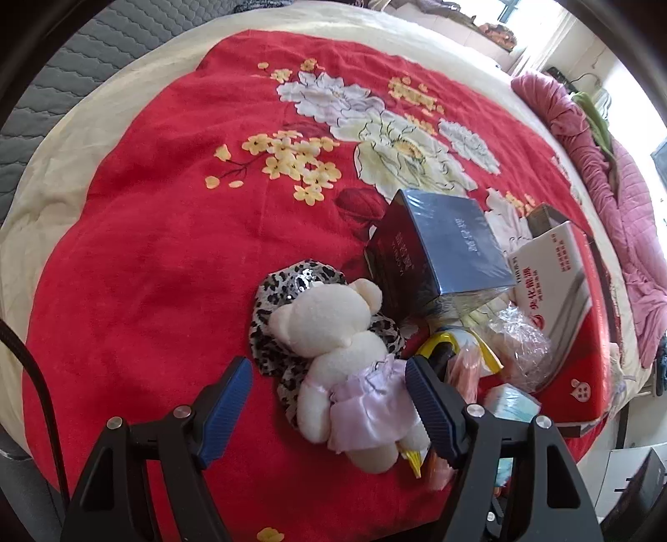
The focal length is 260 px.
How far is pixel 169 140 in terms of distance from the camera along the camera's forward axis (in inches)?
6.72

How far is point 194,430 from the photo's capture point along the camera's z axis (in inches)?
2.60

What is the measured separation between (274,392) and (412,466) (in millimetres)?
93

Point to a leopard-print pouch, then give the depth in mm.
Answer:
(291, 287), 152 mm

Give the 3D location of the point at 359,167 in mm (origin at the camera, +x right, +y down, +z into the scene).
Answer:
(27, -116, 218)

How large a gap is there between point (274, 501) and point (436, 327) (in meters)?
0.175

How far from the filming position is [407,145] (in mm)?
246

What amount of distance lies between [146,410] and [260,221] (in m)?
0.153

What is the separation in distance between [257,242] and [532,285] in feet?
0.794

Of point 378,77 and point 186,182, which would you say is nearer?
point 186,182

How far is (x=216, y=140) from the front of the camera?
0.600 feet

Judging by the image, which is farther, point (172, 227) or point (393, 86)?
point (393, 86)

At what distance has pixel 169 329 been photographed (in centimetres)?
13.8

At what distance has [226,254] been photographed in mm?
159

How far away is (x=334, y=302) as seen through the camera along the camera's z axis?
0.425 ft

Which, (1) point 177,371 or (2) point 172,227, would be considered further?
(2) point 172,227

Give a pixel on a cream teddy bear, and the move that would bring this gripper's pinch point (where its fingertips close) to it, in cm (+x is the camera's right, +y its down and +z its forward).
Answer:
(329, 329), offset (0.0, -1.7, -1.1)

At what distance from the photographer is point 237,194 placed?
0.585 feet

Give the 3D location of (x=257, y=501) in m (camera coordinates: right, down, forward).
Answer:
(-0.046, 0.129, 0.114)
